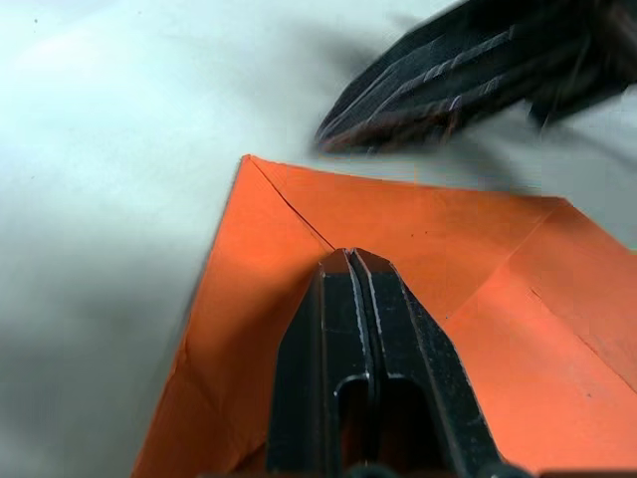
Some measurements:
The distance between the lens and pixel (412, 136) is 115 mm.
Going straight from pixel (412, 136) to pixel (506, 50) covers 32 mm.
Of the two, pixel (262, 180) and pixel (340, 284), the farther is pixel (262, 180).
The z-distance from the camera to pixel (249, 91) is 139 mm.
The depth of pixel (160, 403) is 80 mm.
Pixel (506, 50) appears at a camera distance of 97 mm.
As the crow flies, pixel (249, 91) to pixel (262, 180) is 42 mm.
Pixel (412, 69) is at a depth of 104 mm.
